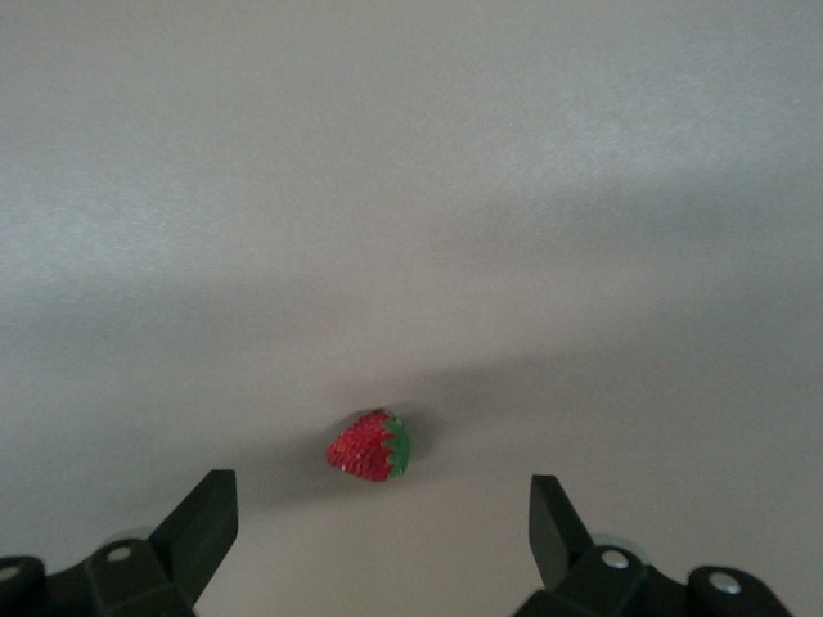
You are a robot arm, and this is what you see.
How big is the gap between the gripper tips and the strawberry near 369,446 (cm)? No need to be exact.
5

